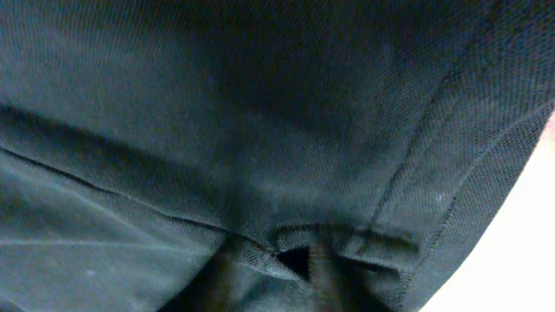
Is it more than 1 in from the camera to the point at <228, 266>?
yep

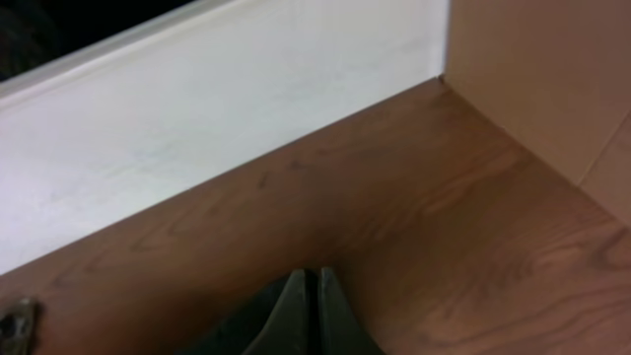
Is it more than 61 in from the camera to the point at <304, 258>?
nope

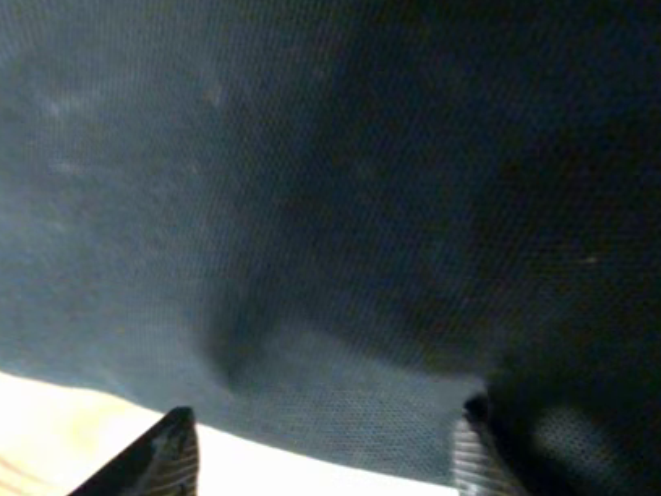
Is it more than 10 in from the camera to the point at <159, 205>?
nope

